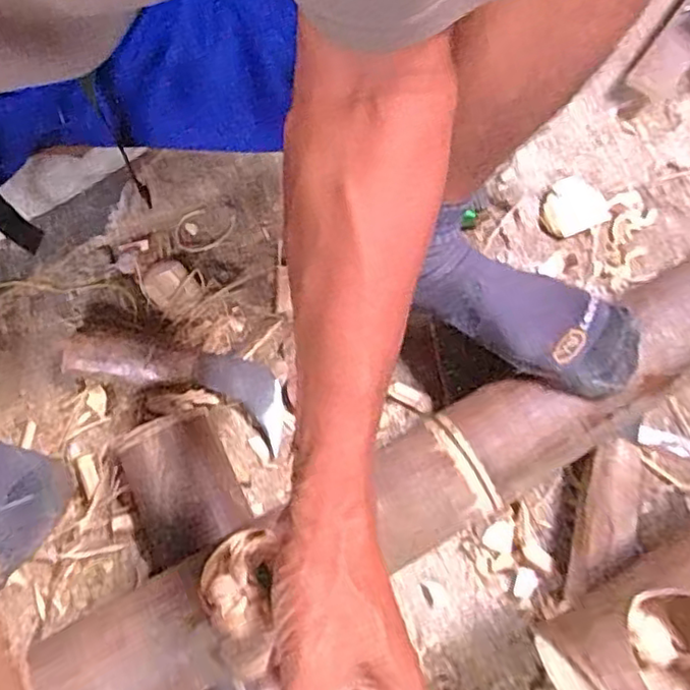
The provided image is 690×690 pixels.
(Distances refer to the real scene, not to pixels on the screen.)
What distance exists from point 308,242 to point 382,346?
0.065 metres

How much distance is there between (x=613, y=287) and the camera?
0.629m

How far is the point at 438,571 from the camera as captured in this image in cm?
57.6

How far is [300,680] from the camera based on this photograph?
32.0 cm

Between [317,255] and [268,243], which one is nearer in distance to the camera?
[317,255]

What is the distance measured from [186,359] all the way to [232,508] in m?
0.124

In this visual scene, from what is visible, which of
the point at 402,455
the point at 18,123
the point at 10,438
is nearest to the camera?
the point at 18,123

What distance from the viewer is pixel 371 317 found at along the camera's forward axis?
335 mm

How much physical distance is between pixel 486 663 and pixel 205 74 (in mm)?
481

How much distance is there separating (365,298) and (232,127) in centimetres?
18.7

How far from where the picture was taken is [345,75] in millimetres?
304

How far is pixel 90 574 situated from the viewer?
0.543m

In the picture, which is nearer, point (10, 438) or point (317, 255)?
point (317, 255)

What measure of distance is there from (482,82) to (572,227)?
291 millimetres

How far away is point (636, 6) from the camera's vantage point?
1.062ft

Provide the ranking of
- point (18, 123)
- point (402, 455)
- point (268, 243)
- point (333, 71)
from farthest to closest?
1. point (268, 243)
2. point (402, 455)
3. point (18, 123)
4. point (333, 71)

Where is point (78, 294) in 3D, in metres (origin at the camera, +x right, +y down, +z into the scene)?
(-0.255, -0.049, 0.583)

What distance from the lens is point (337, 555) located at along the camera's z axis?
13.49 inches

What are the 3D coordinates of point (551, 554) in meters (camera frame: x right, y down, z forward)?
(0.153, 0.153, 0.588)

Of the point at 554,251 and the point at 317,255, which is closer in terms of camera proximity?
the point at 317,255

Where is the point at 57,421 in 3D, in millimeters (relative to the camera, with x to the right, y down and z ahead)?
(-259, 66, 567)

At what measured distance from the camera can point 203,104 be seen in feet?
1.364

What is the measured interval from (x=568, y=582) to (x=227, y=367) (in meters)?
0.303
